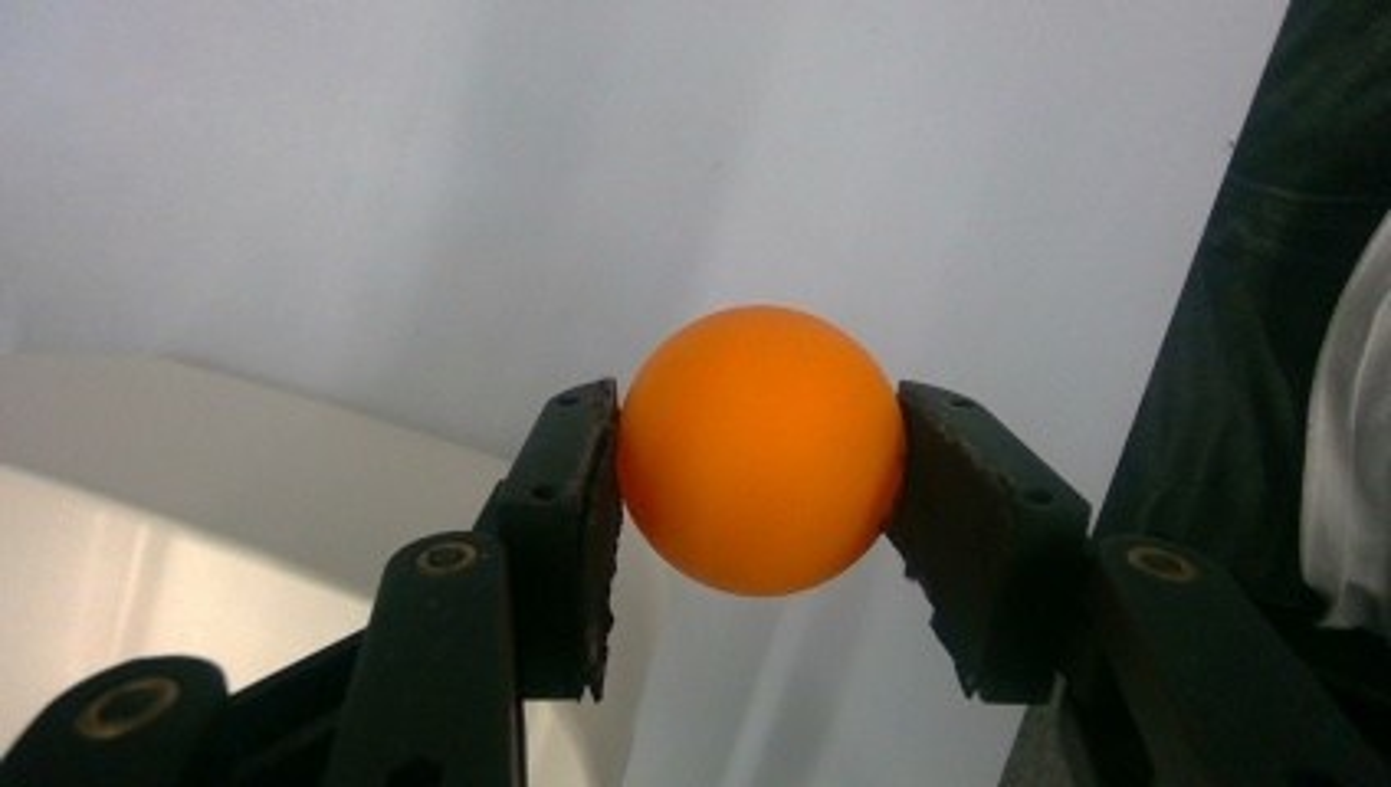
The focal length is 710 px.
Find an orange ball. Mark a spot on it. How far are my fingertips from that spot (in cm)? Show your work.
Where the fingertips would meet: at (756, 441), depth ≈ 11.4 cm
Orange ball: at (759, 421), depth ≈ 7.6 cm
Forward = object depth − fingertip depth = 7.6 − 11.4 = -3.8 cm
Right of the fingertips ≈ -0.3 cm
Down from the fingertips ≈ -0.5 cm
Straight-line distance = √(forward² + right² + down²) = √((-3.8)² + (-0.3)² + (-0.5)²) = 3.8 cm
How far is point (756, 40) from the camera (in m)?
0.26
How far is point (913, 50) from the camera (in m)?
0.26
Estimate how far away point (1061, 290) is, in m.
0.26
